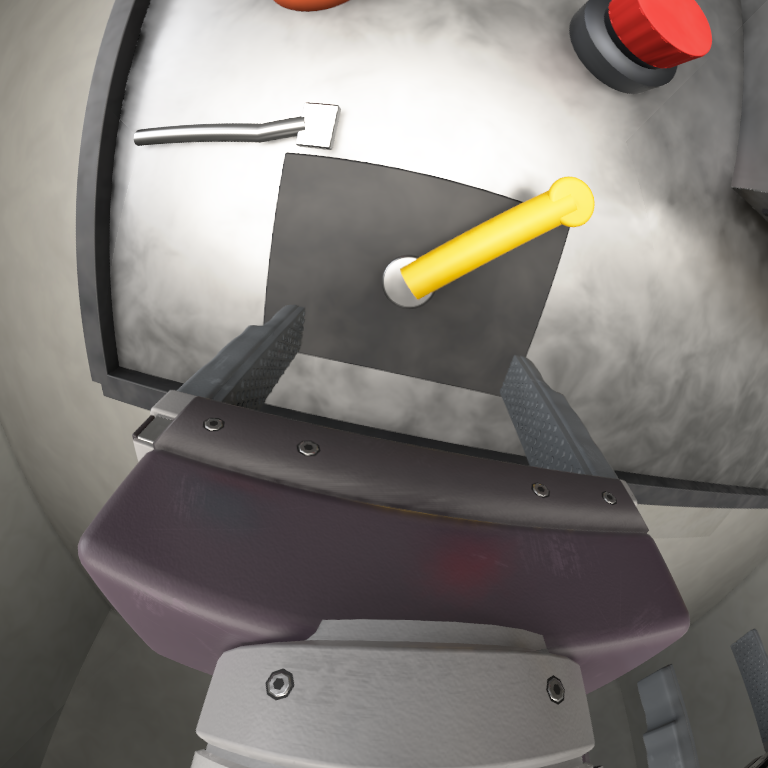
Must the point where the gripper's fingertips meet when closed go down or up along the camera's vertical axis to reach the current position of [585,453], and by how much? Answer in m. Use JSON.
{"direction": "down", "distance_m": 0.041}

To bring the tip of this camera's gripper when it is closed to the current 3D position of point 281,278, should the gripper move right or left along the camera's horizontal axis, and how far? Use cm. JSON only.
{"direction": "left", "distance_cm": 9.2}

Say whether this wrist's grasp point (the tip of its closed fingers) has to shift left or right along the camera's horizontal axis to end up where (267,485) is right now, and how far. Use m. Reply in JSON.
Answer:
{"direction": "left", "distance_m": 0.032}

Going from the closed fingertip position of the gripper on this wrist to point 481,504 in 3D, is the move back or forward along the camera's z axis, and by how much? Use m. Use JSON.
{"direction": "back", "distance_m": 0.120}

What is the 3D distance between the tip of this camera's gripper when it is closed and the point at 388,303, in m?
0.096

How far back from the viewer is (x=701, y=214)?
239mm

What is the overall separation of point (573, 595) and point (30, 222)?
1.959 metres

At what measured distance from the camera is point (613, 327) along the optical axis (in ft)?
1.020

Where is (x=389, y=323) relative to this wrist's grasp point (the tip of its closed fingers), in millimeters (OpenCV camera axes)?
(-8, -30, 92)

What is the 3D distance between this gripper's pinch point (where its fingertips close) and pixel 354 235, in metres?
0.114

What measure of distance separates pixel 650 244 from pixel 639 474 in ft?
1.008

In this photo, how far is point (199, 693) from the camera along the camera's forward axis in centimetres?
255.7

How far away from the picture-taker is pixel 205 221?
288 mm

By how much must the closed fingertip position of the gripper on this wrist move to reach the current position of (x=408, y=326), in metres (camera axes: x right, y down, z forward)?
(0.007, -0.028, 0.092)

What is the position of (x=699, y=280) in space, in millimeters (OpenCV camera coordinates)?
(345, -113, 273)

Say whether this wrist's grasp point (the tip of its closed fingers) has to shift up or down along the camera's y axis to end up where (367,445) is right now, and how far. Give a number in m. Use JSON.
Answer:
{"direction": "down", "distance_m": 0.030}

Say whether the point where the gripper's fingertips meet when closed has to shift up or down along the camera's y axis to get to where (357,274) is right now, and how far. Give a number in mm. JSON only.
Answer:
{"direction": "up", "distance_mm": 65}

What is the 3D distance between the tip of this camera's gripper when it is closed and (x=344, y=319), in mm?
108

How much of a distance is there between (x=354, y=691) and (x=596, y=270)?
1.175 ft

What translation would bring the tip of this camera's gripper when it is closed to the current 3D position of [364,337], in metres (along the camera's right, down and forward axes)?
(-0.028, -0.020, 0.099)
